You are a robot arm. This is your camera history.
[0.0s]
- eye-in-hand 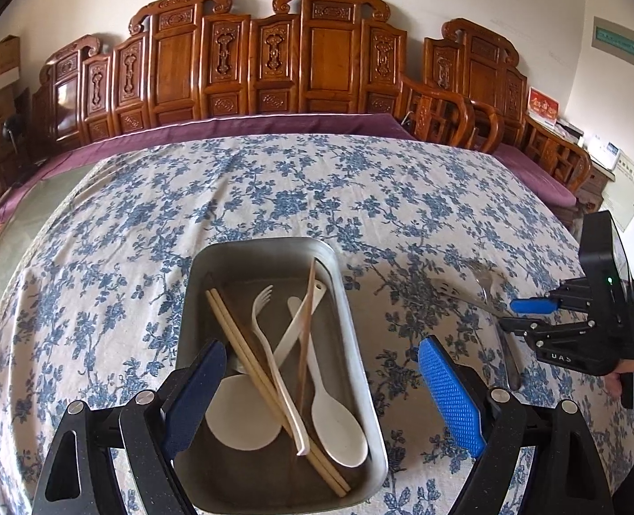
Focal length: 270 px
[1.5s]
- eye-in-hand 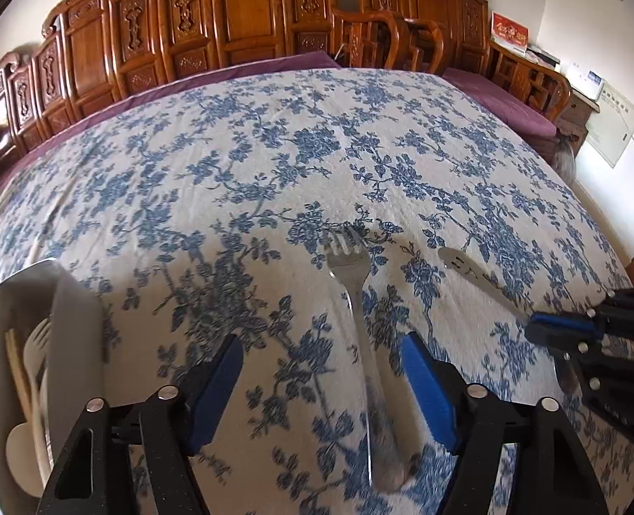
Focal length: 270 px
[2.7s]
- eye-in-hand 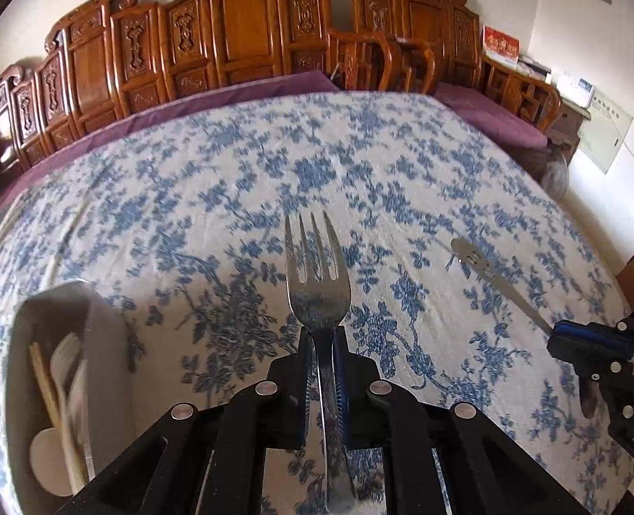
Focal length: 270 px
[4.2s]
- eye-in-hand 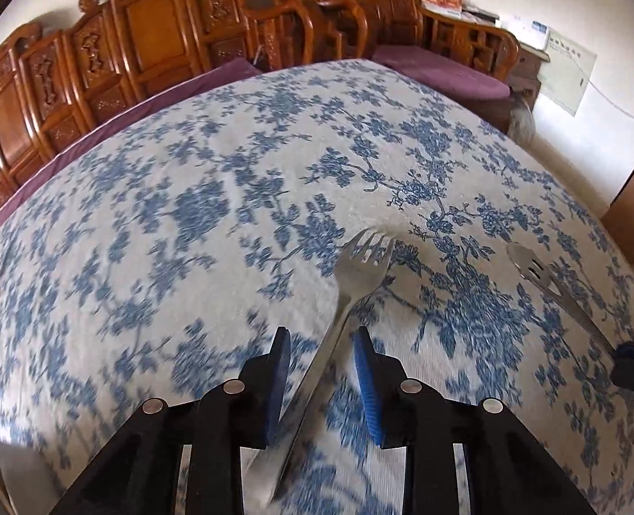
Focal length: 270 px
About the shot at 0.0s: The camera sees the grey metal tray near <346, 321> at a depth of 194 mm.
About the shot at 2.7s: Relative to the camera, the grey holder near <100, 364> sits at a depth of 127 mm.
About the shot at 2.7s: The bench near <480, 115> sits 701 mm from the camera.
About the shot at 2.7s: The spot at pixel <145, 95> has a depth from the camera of 820 mm.
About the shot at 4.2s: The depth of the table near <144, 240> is 183 mm.
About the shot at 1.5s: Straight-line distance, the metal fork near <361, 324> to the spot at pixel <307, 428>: 68 mm.
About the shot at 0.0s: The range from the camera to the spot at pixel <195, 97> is 978 mm.
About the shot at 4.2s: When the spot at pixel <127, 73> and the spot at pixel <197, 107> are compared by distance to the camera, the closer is the spot at pixel <197, 107>.
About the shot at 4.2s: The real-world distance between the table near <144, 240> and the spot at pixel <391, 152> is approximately 222 mm.
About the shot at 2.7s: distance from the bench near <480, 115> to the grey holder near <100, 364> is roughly 1041 mm
